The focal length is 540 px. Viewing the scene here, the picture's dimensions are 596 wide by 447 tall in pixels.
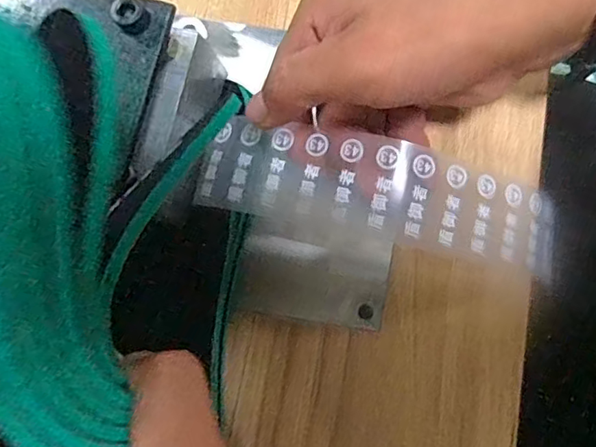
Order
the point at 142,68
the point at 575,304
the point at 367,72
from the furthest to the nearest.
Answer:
the point at 575,304 → the point at 142,68 → the point at 367,72

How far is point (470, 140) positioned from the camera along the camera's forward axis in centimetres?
25.4

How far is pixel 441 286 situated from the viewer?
244mm

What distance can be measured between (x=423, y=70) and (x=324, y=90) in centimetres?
3.7

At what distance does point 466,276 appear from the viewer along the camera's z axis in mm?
243

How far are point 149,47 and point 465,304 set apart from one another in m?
0.17

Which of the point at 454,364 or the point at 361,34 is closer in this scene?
the point at 361,34

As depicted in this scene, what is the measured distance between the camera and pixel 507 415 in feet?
0.75

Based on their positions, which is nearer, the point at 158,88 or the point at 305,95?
the point at 305,95

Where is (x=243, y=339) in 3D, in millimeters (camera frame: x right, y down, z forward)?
(-23, 54, 259)

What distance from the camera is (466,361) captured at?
0.771 feet

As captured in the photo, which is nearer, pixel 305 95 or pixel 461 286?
pixel 305 95

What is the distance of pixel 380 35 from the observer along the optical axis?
0.18 meters

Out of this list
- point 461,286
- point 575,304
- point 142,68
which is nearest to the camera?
point 142,68

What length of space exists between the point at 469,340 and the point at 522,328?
0.083ft

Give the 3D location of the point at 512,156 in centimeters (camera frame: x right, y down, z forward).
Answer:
(10.6, -3.3, 25.1)

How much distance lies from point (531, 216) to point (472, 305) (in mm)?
51

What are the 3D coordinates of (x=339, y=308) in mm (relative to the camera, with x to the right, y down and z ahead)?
(21, 40, 254)

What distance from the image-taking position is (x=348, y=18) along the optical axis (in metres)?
0.20

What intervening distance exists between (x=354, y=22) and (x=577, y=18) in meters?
0.08

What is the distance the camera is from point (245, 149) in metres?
0.25

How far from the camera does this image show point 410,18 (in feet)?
0.61

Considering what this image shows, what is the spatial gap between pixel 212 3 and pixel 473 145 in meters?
0.16
